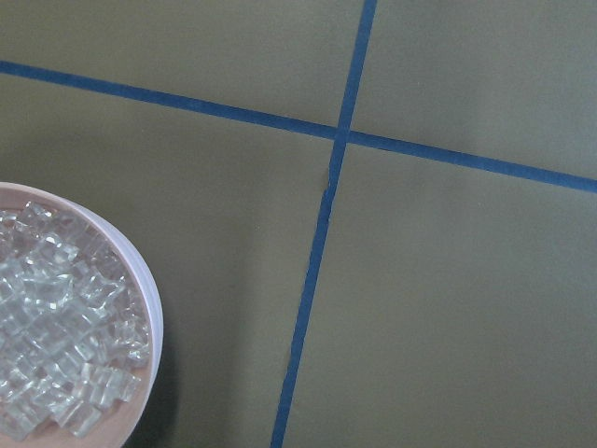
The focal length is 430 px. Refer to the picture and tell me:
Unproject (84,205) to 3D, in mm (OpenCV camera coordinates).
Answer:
(-178, -14, 356)

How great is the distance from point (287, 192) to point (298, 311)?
3.86 inches

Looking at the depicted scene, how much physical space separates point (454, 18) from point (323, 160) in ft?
0.49

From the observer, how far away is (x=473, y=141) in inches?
13.52

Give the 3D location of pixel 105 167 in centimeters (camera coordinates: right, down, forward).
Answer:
(-15.9, -4.5, 35.3)

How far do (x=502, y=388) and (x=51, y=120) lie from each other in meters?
0.43

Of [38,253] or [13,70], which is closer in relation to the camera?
[38,253]

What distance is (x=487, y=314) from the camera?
0.35 metres

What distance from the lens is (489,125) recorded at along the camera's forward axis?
342mm

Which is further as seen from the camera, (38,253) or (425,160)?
(425,160)

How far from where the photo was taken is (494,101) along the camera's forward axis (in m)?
0.34

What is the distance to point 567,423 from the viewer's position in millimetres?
354

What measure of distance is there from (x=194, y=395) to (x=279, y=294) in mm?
112

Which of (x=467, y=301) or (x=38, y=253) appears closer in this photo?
(x=38, y=253)

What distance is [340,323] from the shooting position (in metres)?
0.35

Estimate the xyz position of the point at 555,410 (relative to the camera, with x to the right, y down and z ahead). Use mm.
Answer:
(211, 154, 353)

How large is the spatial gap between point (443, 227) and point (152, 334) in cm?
23.2

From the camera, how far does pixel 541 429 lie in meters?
0.35

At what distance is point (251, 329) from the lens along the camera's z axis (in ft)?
1.17

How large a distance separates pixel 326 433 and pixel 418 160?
0.24 m

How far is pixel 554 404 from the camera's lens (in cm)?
35.3
